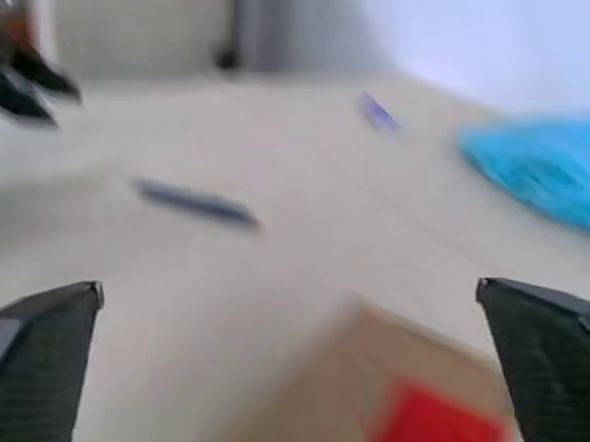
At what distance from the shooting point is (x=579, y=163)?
21.73 inches

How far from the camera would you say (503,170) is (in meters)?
0.594

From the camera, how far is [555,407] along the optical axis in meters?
0.077

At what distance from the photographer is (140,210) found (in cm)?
45.3

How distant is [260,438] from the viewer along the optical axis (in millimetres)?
192

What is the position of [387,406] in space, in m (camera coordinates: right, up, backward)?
(0.037, -0.075, -0.213)

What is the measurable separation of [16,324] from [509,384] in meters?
0.080

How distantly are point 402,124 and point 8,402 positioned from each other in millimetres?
726

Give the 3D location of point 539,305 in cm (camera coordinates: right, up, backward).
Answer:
(3.7, -1.3, -8.3)

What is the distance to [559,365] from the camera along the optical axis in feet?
0.252

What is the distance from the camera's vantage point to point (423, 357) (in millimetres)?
242

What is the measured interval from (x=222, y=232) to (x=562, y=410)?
1.237 feet

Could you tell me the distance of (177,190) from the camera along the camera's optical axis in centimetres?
49.2

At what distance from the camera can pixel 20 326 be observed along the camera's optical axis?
0.068 metres

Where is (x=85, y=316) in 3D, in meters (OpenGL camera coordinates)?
(-0.037, -0.017, -0.092)

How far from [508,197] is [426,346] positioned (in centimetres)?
36.5

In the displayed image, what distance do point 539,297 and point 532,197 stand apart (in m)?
0.509

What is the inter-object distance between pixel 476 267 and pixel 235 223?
0.663 feet
